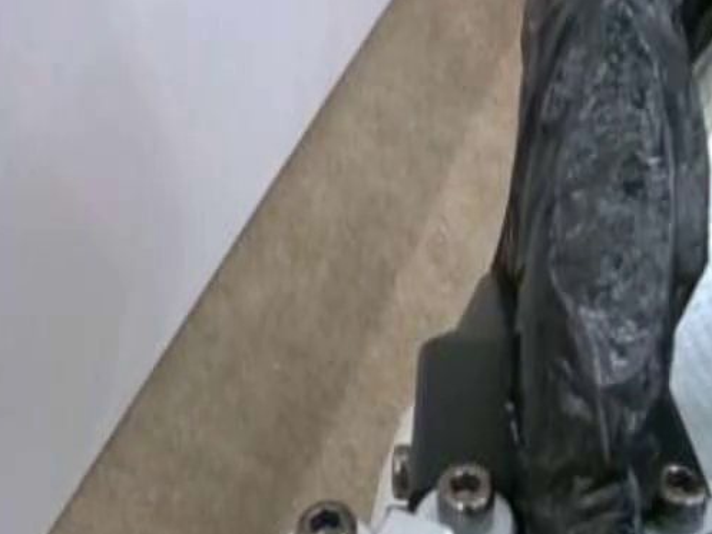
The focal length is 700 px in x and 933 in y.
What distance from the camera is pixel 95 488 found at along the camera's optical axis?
1.815ft

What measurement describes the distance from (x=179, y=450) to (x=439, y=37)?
46.6 centimetres

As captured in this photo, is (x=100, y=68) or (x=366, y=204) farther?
(x=366, y=204)

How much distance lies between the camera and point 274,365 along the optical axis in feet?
2.01

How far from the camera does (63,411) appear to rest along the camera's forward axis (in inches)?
19.81

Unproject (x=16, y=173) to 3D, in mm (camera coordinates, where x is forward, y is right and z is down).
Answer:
(387, -169, -34)

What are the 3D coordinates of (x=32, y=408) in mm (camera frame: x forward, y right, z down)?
(470, -200, 68)

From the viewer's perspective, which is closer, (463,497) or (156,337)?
(463,497)

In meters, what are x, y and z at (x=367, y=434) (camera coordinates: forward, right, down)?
(0.588, 0.011, 0.105)

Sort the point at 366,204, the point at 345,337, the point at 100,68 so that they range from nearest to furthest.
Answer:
the point at 100,68 < the point at 345,337 < the point at 366,204

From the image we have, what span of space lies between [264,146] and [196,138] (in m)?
0.12

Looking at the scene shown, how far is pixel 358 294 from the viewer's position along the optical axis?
25.64 inches

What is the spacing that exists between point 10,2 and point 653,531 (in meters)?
0.34

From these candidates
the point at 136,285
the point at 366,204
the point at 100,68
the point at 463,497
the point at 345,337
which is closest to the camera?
the point at 463,497

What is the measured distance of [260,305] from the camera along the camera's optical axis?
0.64 metres

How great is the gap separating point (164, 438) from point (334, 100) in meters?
0.33

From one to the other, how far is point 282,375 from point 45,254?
224 millimetres

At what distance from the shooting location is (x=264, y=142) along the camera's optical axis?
0.65 meters

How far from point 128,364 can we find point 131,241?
0.09 m

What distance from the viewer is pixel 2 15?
344 millimetres

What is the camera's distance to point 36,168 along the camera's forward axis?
0.40 m

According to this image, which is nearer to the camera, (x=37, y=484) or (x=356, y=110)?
(x=37, y=484)

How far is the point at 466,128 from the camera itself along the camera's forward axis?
76.3 cm
